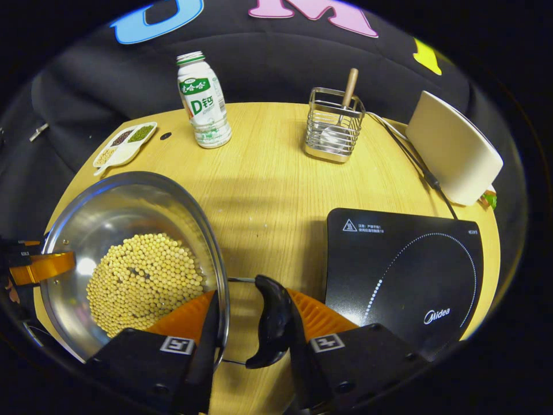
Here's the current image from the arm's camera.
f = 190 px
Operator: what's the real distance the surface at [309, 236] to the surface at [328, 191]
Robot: 3.2 in.
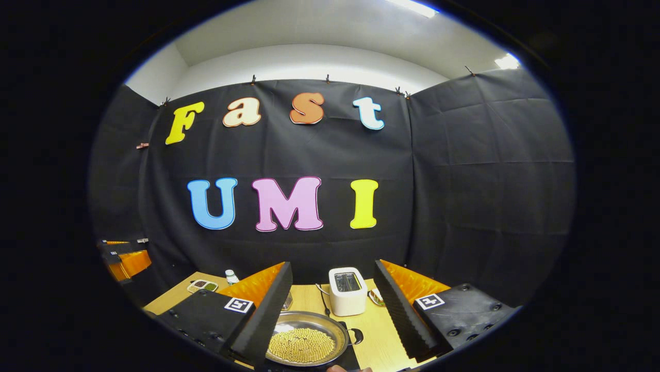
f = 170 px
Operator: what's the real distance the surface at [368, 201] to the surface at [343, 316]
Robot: 27.2 in.
